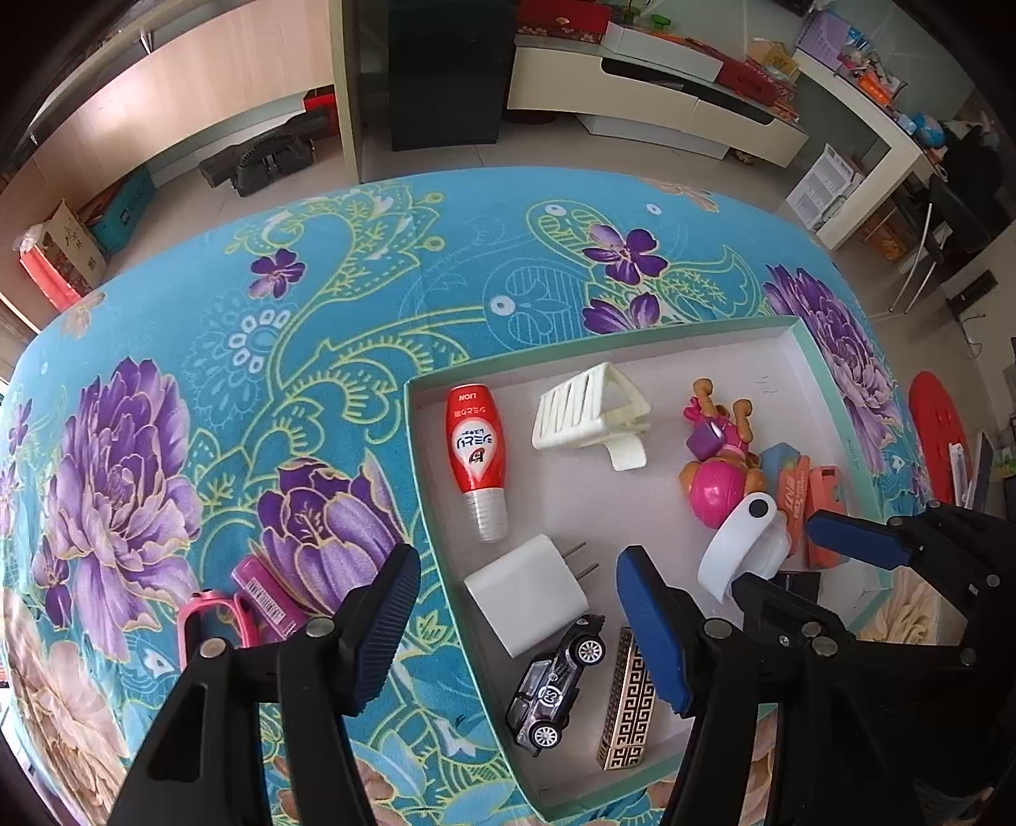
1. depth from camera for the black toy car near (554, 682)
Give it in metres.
0.144 m
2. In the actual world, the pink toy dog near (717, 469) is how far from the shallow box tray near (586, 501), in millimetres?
70 mm
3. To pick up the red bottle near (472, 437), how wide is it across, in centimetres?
2.6 cm
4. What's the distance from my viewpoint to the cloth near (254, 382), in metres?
0.189 m
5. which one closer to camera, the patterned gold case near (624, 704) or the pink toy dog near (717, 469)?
the patterned gold case
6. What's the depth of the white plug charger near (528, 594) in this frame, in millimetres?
156 mm
